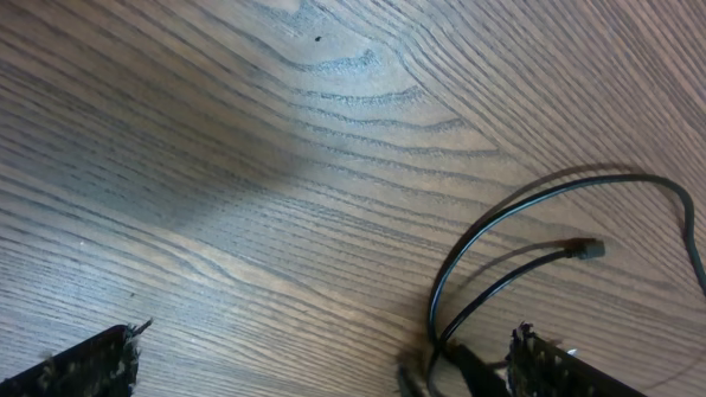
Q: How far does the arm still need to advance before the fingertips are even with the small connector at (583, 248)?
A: around 15.9 cm
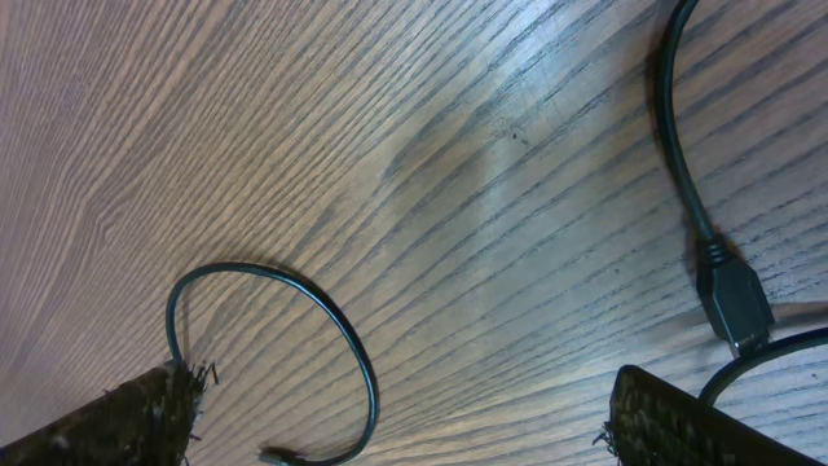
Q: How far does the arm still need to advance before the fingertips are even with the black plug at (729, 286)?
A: around 4.2 cm
